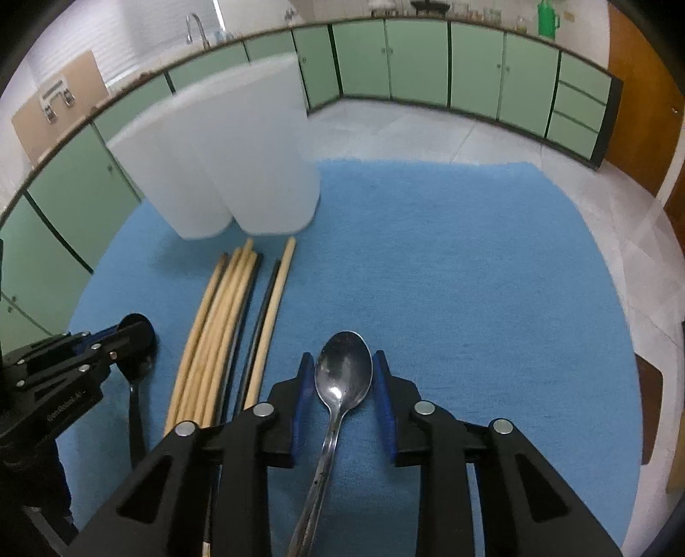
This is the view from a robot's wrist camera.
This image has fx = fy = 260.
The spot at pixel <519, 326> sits 12.8 centimetres from the camera.
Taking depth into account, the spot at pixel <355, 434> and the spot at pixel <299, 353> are 5.2 centimetres apart.
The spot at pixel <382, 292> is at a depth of 15.2 centimetres.
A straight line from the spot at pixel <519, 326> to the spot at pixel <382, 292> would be 8.5 centimetres long.
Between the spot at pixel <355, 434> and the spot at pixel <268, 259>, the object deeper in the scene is the spot at pixel <268, 259>.
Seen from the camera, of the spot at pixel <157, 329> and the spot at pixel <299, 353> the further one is the spot at pixel <157, 329>.
